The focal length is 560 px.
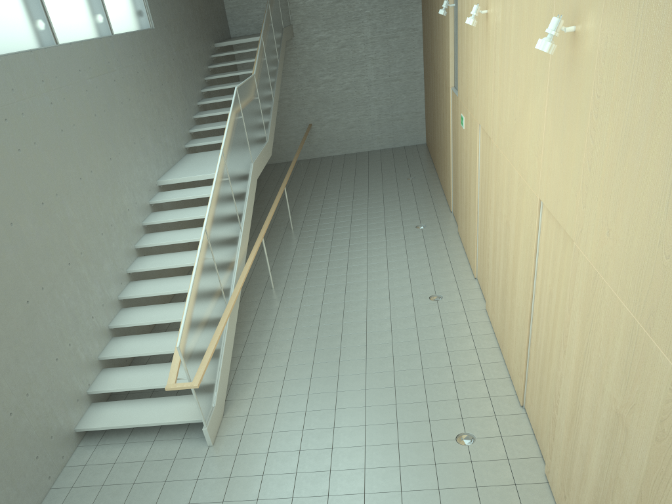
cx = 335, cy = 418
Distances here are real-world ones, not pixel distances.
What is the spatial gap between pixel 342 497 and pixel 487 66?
4.85 meters

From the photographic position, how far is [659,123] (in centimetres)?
238

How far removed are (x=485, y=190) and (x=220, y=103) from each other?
8.37 meters

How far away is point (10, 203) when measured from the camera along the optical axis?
5.28 metres

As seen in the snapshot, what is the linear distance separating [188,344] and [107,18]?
18.0 ft

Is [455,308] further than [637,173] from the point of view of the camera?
Yes

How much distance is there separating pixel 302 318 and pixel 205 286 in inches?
80.2

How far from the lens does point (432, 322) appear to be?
719 centimetres

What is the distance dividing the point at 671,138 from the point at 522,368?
3175mm

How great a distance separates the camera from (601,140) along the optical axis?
302 cm

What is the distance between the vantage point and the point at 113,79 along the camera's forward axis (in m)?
7.50

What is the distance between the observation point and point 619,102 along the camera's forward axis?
275 centimetres

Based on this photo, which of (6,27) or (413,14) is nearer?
(6,27)

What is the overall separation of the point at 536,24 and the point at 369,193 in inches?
326

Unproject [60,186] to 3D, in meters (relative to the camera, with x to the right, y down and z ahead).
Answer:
(-3.02, -2.55, 6.11)

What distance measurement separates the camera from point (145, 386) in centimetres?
622

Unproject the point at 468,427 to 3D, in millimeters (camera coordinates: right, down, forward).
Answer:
(1295, 84, 5433)

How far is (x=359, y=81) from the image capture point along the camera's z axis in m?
14.3

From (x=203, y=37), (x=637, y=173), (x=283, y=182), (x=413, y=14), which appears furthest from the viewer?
(x=413, y=14)

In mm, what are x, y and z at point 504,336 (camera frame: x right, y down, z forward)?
(1856, -907, 6122)

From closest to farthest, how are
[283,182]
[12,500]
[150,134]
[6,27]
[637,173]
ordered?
[637,173] → [12,500] → [6,27] → [150,134] → [283,182]

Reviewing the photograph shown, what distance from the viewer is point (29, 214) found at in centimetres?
553

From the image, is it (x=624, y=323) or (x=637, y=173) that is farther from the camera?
(x=624, y=323)
